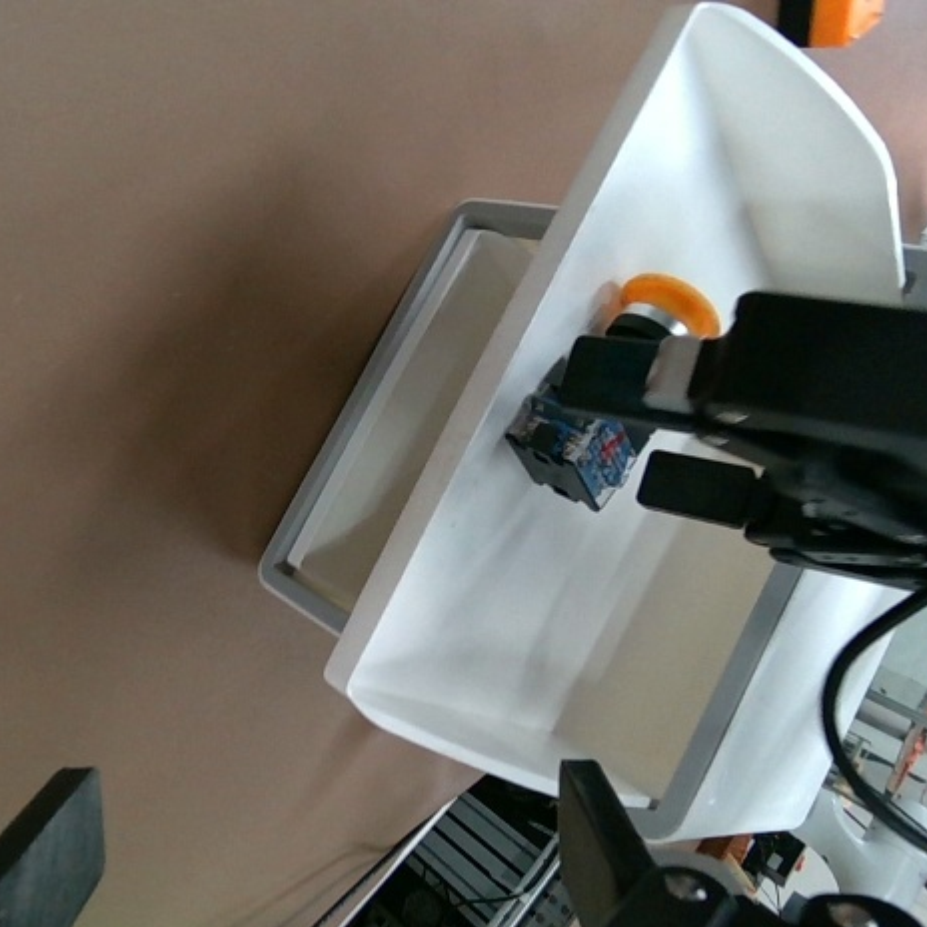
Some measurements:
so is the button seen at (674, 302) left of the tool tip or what no
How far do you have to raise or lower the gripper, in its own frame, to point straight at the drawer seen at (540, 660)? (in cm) down by 4 centimeters
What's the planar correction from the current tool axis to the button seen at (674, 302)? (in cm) right by 12 centimeters and up by 12 centimeters
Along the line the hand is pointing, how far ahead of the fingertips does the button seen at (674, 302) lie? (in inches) 5 inches
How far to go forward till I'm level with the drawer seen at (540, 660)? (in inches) 8 inches
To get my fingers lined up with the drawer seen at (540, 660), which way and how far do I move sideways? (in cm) right by 8 centimeters
